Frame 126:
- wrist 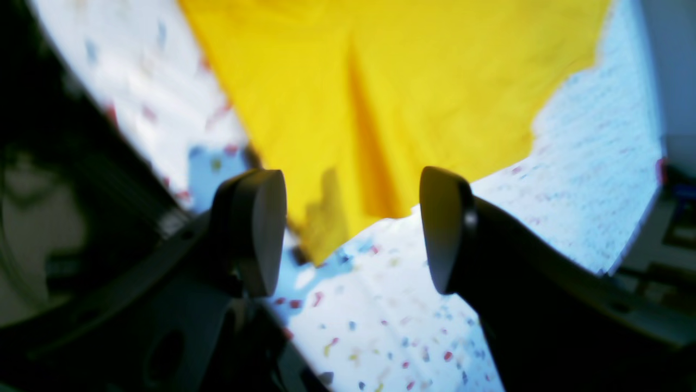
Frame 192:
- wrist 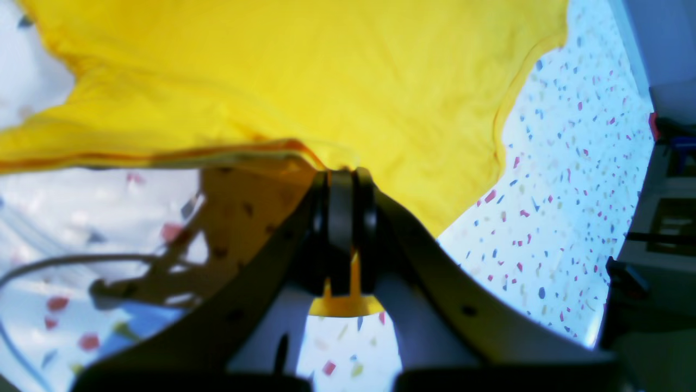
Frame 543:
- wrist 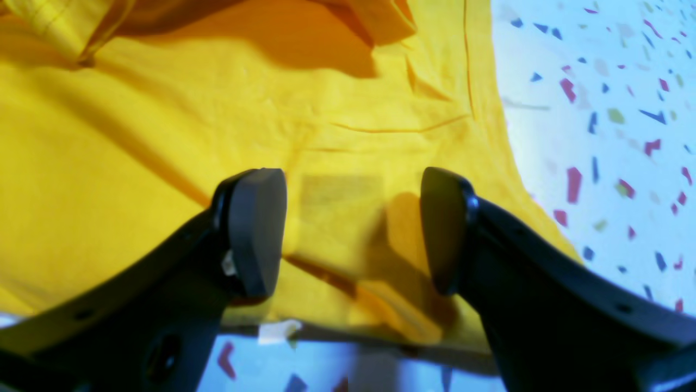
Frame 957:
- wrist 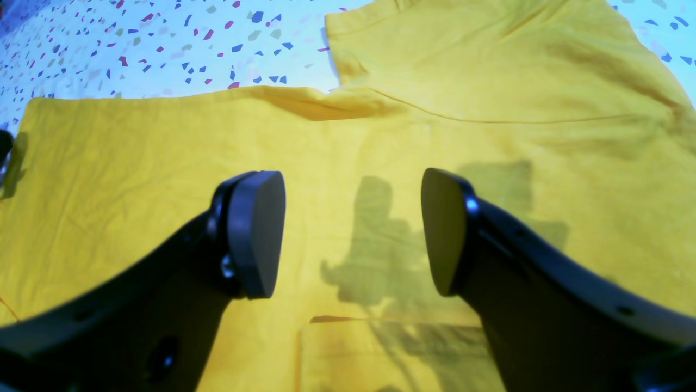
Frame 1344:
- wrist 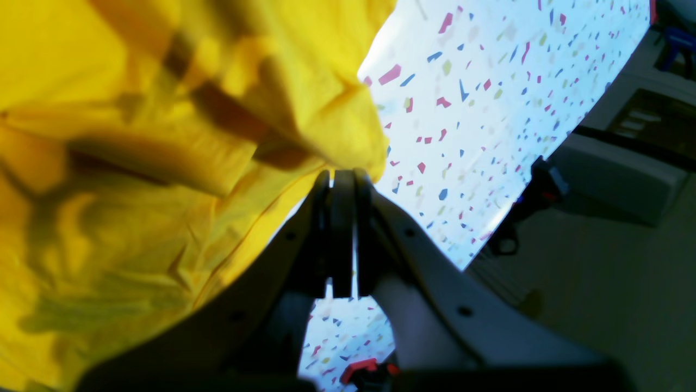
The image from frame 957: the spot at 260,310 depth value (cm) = 21.5
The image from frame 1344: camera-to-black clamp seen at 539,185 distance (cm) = 42.6
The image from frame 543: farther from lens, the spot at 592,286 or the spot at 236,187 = spot at 236,187
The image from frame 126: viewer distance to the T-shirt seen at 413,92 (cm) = 28.0
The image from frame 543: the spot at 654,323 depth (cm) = 4.6
